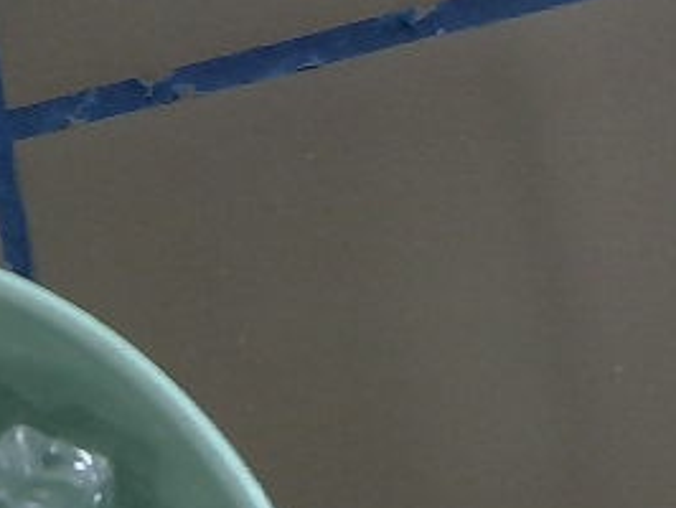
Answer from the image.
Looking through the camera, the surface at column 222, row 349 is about 0.346 m away.
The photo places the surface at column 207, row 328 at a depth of 0.347 m.
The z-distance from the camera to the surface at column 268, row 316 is 0.345 m.
